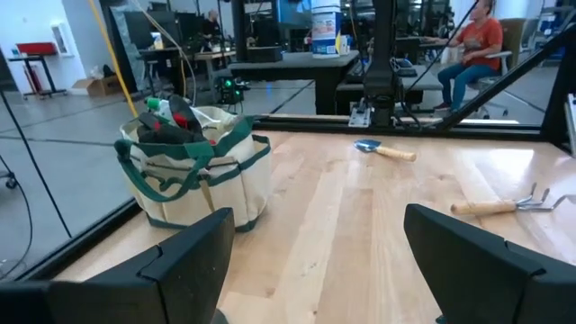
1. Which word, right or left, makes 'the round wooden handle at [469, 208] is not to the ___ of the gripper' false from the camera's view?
Right
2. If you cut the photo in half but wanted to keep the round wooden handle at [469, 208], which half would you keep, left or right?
Right
